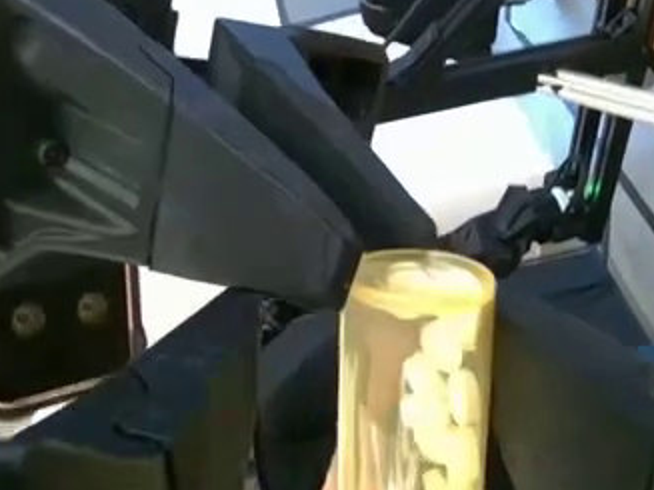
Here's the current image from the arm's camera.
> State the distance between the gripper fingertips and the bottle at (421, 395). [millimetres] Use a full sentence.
From the fingertips, the distance to the bottle at (421, 395) comes to 19 mm.
